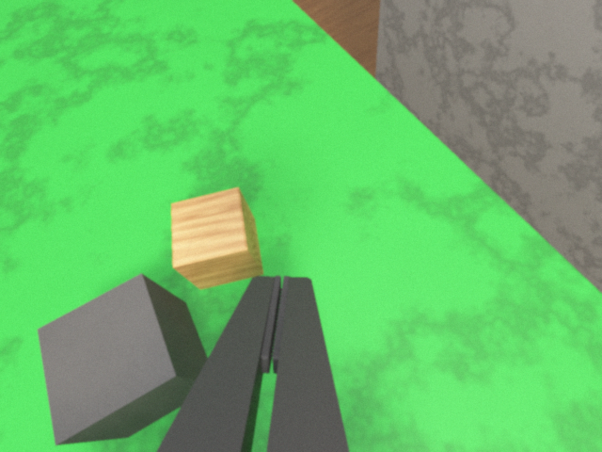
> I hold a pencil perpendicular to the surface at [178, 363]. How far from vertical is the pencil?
90 deg.
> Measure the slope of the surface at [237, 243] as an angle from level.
0 deg.
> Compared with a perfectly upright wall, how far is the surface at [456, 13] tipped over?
0 deg.
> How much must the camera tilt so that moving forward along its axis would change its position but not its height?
62 deg.
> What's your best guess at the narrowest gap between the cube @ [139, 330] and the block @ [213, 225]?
0.008 m.
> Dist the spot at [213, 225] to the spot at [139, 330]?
0.046 m.
